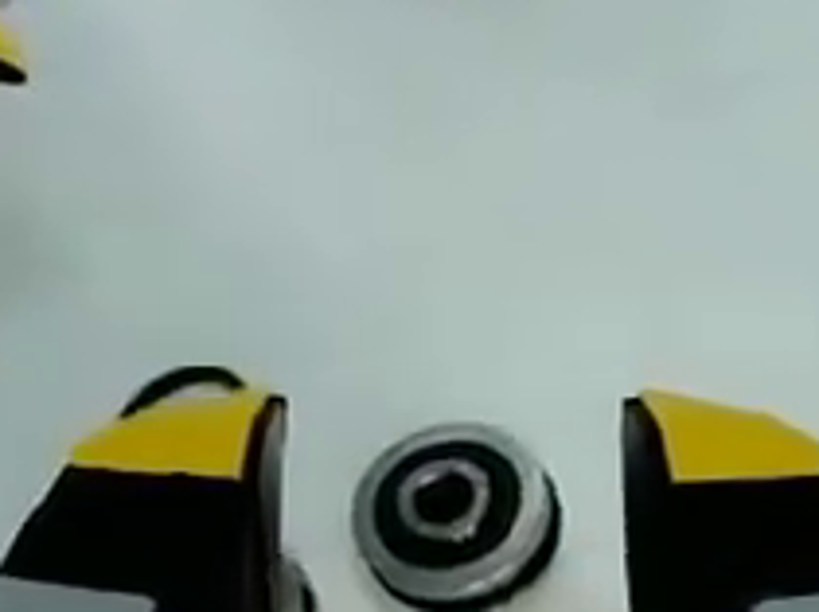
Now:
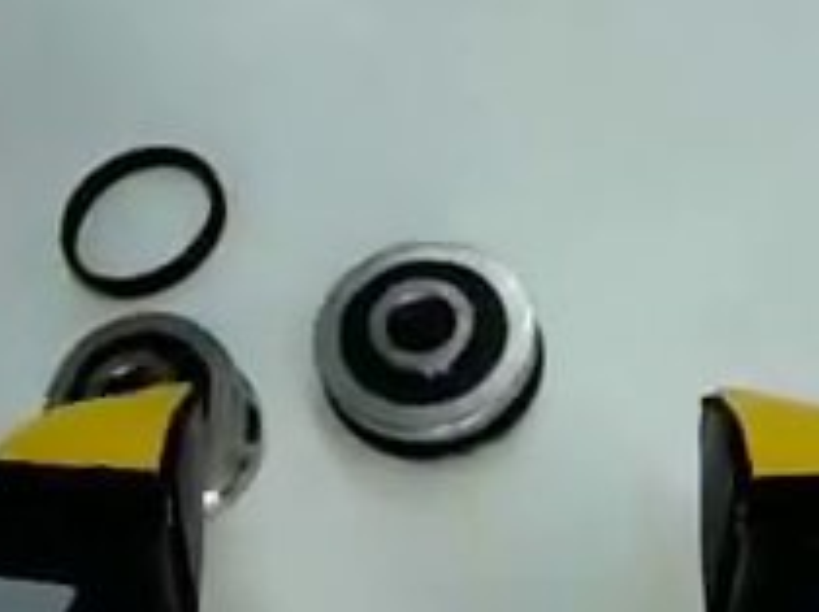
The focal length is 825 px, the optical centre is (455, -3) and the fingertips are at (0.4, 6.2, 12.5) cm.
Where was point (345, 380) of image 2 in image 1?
[382, 554]
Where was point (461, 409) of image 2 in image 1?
[488, 566]
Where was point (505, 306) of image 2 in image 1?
[517, 470]
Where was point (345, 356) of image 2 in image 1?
[380, 534]
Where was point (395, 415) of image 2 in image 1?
[431, 579]
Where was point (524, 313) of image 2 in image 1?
[535, 473]
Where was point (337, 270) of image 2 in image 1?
[365, 460]
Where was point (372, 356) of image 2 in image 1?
[404, 531]
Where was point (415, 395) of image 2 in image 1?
[446, 559]
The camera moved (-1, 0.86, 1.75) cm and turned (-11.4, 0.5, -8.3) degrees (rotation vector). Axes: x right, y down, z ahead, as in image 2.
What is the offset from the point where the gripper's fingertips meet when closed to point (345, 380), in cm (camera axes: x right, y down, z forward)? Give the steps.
Same point in image 1: (382, 554)
Lens distortion: too large to triangulate
Depth by eye: about 13.8 cm
Right of the camera: about -2.0 cm
Down from the camera: about 7.0 cm
From the fingertips = (right, down, depth) - fingertips = (-2.0, 7.0, 13.8) - (0.4, 6.2, 12.5) = (-2.4, 0.8, 1.3) cm
Between the fingers? maybe
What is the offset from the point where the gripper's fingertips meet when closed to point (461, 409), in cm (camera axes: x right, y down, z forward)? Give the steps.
Same point in image 1: (488, 566)
Lens distortion: too large to triangulate
Depth by eye: about 13.0 cm
Right of the camera: about 0.1 cm
Down from the camera: about 7.1 cm
From the fingertips = (right, down, depth) - fingertips = (0.1, 7.1, 13.0) - (0.4, 6.2, 12.5) = (-0.3, 0.9, 0.5) cm
Between the fingers? yes
